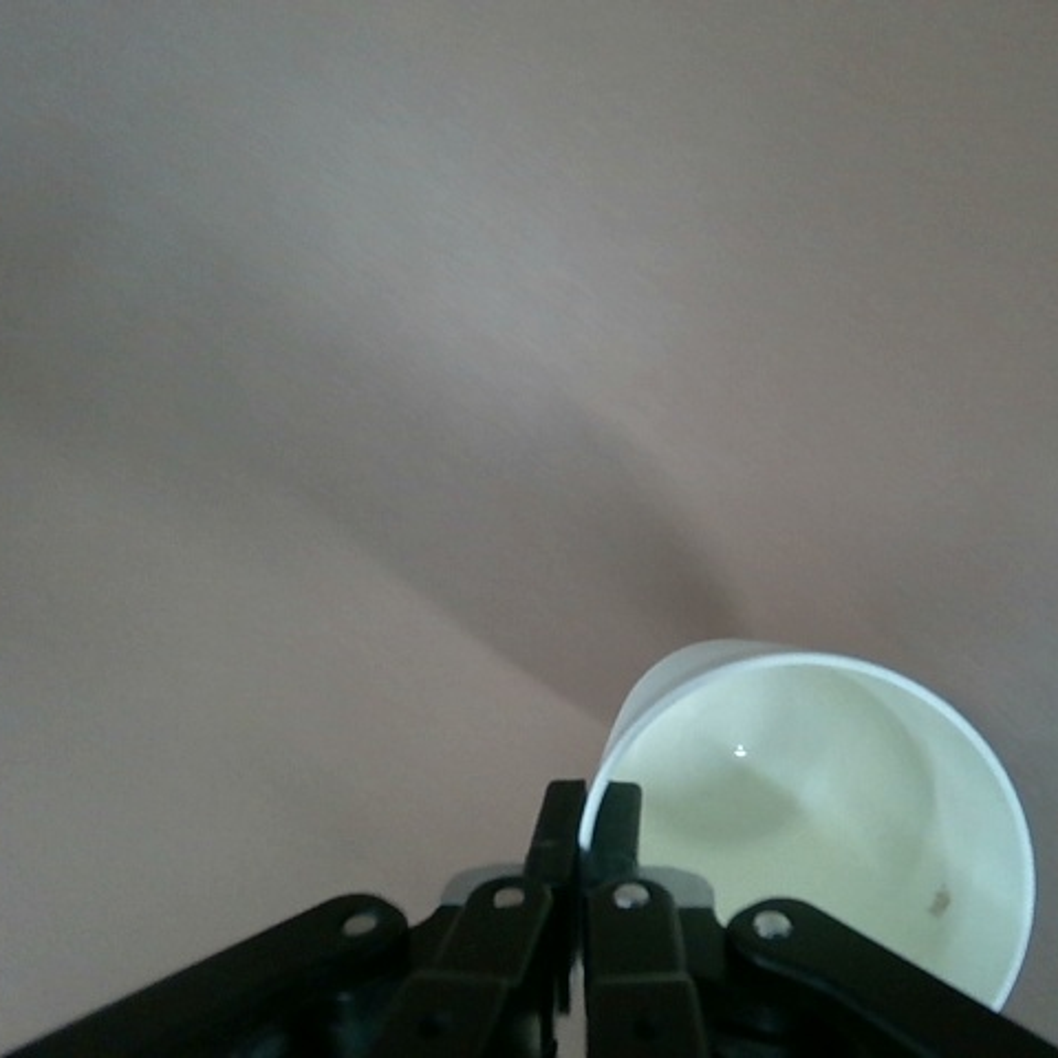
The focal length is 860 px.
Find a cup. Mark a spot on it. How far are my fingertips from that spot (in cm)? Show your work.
Where the fingertips would meet: pixel (590, 861), depth ≈ 16.4 cm
Cup: pixel (810, 776), depth ≈ 21.5 cm
Ahead = object depth − fingertip depth = 21.5 − 16.4 = 5.1 cm
Right of the fingertips ≈ 5.2 cm
Down from the fingertips ≈ -0.2 cm
Total distance = √(ahead² + right² + down²) = √(5.1² + 5.2² + (-0.2)²) = 7.3 cm
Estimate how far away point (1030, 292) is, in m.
0.24
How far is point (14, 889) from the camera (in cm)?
29.0
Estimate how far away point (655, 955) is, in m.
0.10
